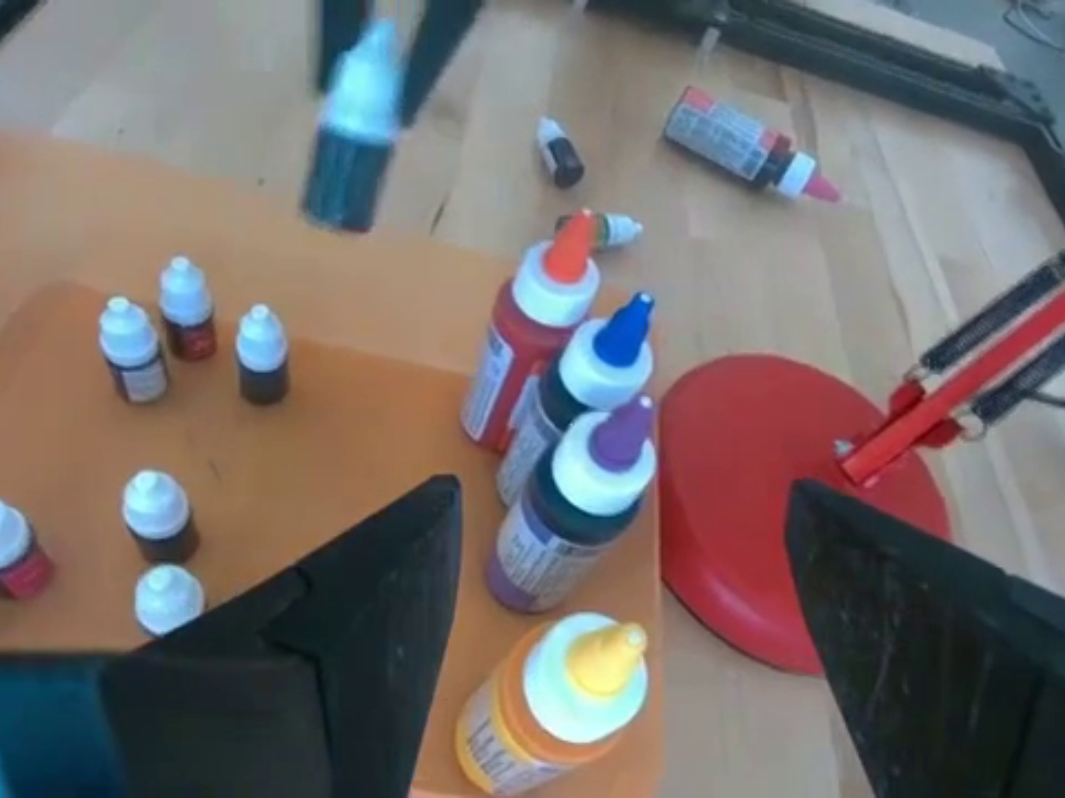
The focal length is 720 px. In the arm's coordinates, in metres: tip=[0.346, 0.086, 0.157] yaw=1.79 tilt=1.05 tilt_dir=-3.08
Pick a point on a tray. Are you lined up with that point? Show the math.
Tray: pixel (25, 244)
Where the gripper would land if lowered straight down: (480, 713)
Gap right in the image ≈ -0.190 m
Gap up in the image ≈ 0.169 m
Image right, in the arm's axes = (cos(yaw), sin(yaw)) = (cos(1.79), sin(1.79)) = (-0.217, 0.976)
Image up, in the arm's axes = (-sin(yaw), cos(yaw)) = (-0.976, -0.217)
Move = gap right * image right + gap up * image up = -0.190 * (-0.217, 0.976) + 0.169 * (-0.976, -0.217) = (-0.124, -0.222) m
New position = tip + move = (0.346, 0.086) + (-0.124, -0.222) = (0.222, -0.136) m
Distance to move = sqrt((-0.124)^2 + (-0.222)^2) = 0.254 m
Lined up (within 0.02 m)? 0.254 >= 0.02, so no
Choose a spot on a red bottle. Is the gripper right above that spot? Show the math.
Red bottle: pixel (735, 136)
Where the gripper would land if lowered straight down: (480, 713)
Gap right in the image ≈ 0.141 m
Gap up in the image ≈ 0.355 m
Image right, in the arm's axes = (cos(yaw), sin(yaw)) = (cos(1.79), sin(1.79)) = (-0.217, 0.976)
Image up, in the arm's axes = (-sin(yaw), cos(yaw)) = (-0.976, -0.217)
Move = gap right * image right + gap up * image up = 0.141 * (-0.217, 0.976) + 0.355 * (-0.976, -0.217) = (-0.377, 0.061) m
New position = tip + move = (0.346, 0.086) + (-0.377, 0.061) = (-0.031, 0.147) m
Distance to move = sqrt((-0.377)^2 + 0.061^2) = 0.382 m
Lined up (within 0.02 m)? 0.382 >= 0.02, so no
